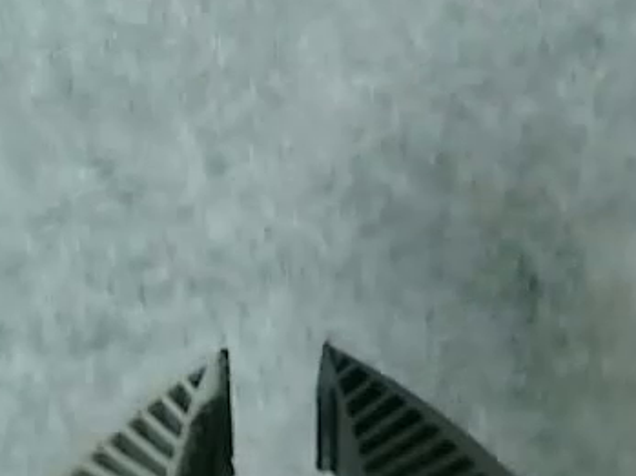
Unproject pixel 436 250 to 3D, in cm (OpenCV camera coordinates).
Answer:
(3.3, 0.3, 22.8)

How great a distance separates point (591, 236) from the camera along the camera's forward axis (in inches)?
8.99

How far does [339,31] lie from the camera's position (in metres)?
0.229

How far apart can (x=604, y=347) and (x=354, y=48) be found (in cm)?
10.7

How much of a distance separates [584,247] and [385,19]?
83 mm

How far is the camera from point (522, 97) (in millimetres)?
230

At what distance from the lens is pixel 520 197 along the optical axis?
0.748 feet

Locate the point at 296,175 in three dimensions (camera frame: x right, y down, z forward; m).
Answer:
(-0.006, -0.017, 0.227)

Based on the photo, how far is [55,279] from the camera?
224mm

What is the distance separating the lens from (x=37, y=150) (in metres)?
0.225

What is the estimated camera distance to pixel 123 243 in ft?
0.738

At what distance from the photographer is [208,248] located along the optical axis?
0.226m

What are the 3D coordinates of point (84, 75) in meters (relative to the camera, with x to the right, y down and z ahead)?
(-0.064, -0.045, 0.226)

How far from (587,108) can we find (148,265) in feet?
0.422

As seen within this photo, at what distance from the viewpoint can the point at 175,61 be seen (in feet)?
0.745

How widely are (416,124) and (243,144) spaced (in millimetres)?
48

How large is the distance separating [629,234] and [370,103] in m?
0.080

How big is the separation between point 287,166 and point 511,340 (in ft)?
0.255
